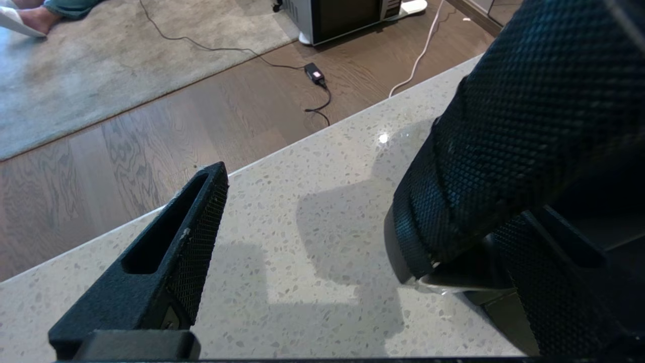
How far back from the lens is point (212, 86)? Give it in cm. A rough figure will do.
~151 cm
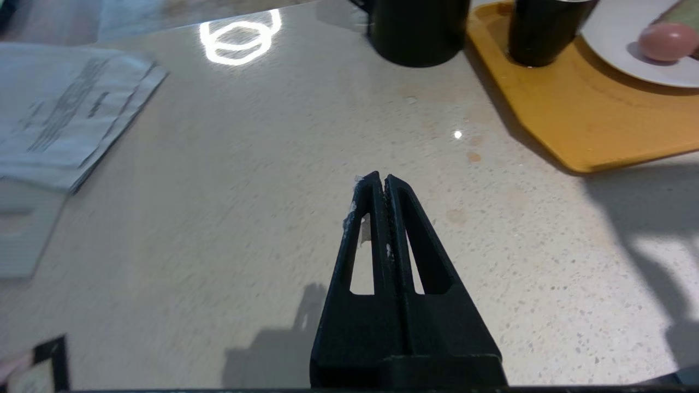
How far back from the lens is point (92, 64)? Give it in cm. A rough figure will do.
~52 cm
